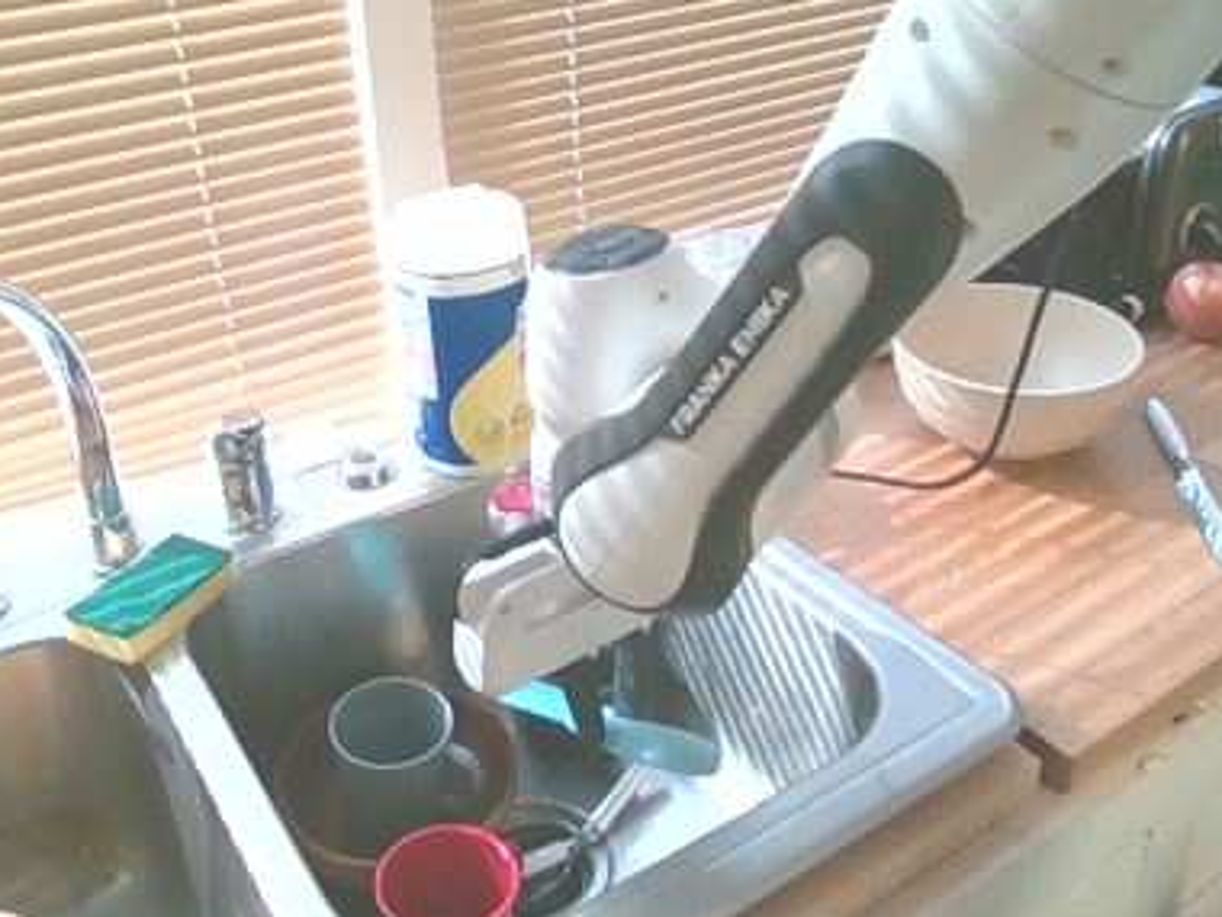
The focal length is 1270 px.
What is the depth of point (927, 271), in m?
0.465
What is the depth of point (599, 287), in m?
0.634
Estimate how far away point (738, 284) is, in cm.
50.0
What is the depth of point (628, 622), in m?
0.759
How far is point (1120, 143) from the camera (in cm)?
46.2
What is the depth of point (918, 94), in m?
0.465
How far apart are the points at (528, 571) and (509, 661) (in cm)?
5.4
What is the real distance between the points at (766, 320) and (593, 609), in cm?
30.5
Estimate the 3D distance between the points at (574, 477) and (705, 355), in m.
0.094
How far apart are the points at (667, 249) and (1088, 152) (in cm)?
23.8
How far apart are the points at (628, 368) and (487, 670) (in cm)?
19.5
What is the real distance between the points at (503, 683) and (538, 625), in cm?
3.8
